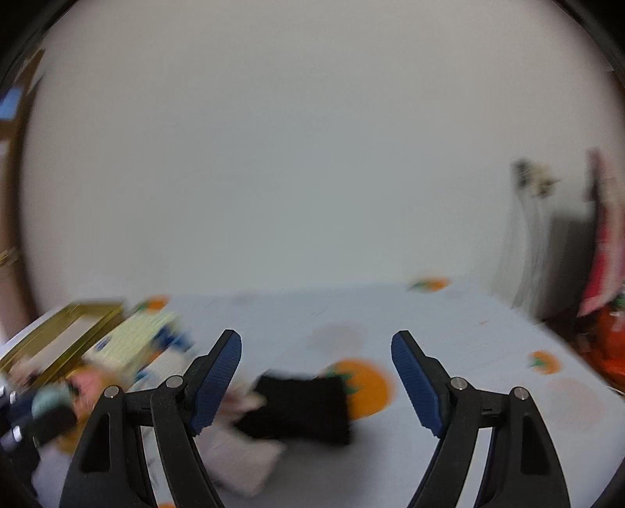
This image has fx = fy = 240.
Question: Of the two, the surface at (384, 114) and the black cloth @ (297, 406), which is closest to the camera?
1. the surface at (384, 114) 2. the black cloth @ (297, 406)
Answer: 2.

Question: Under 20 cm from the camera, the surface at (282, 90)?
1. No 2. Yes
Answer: 1.

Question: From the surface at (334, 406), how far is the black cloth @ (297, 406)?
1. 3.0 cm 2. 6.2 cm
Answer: 1.

